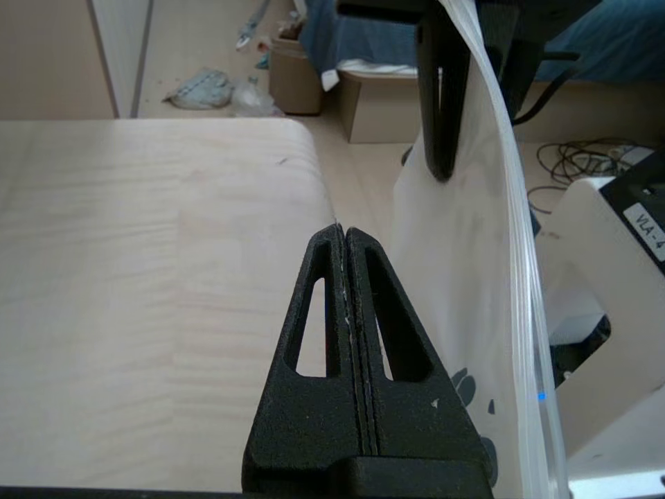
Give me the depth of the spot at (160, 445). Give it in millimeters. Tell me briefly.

In this image, the depth of the spot at (160, 445) is roughly 229 millimeters.

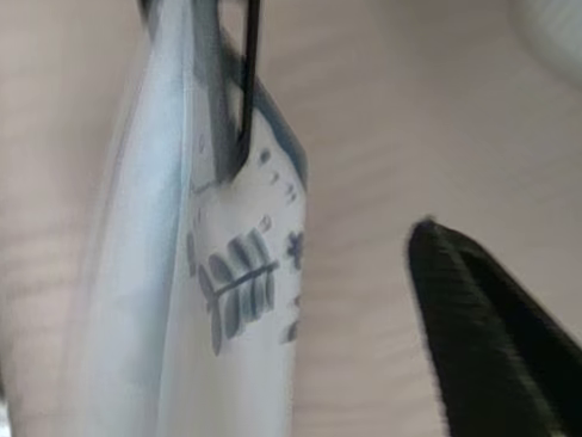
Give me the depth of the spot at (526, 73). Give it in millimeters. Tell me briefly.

In this image, the depth of the spot at (526, 73) is roughly 372 millimeters.

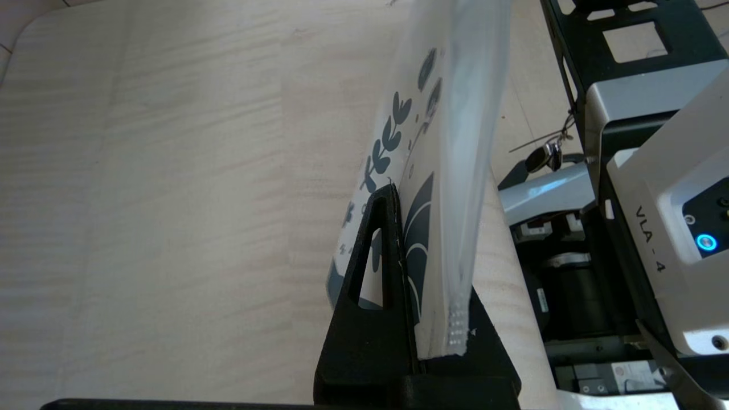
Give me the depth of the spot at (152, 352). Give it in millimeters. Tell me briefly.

In this image, the depth of the spot at (152, 352) is roughly 197 millimeters.

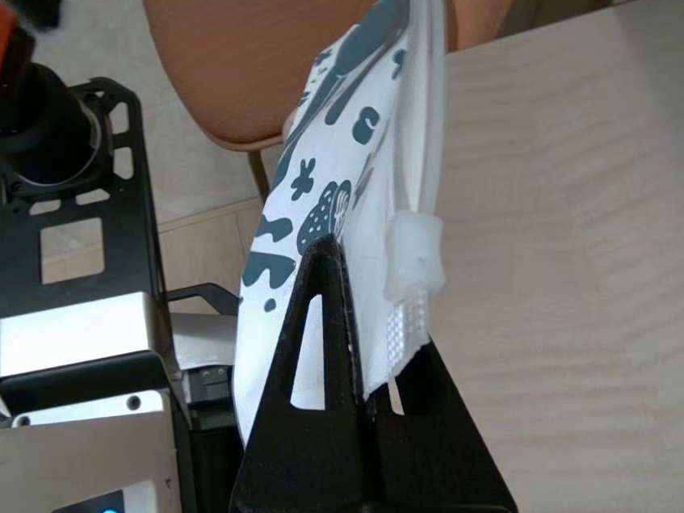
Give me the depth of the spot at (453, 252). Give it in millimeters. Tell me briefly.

In this image, the depth of the spot at (453, 252) is roughly 273 millimeters.

